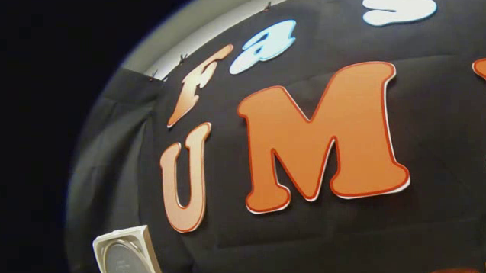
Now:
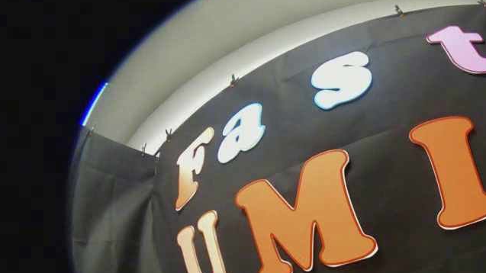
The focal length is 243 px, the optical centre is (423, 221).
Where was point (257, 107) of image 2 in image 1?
[290, 23]
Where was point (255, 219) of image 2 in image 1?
[257, 130]
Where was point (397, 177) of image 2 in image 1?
[450, 106]
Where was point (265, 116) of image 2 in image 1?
[298, 29]
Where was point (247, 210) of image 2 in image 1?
[249, 120]
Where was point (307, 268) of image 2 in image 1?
[311, 197]
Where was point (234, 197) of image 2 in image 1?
[237, 106]
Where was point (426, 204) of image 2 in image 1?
[476, 143]
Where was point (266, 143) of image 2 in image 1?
[292, 53]
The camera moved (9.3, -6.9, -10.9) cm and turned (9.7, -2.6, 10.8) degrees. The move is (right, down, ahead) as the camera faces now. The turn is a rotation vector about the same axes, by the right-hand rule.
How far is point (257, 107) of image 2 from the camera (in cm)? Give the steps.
Same point in image 1: (290, 23)
Lens distortion: too large to triangulate
Depth by eye ≈ 57.9 cm
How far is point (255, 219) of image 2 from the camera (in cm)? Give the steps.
Same point in image 1: (257, 130)
Lens distortion: too large to triangulate
Depth by eye ≈ 53.7 cm
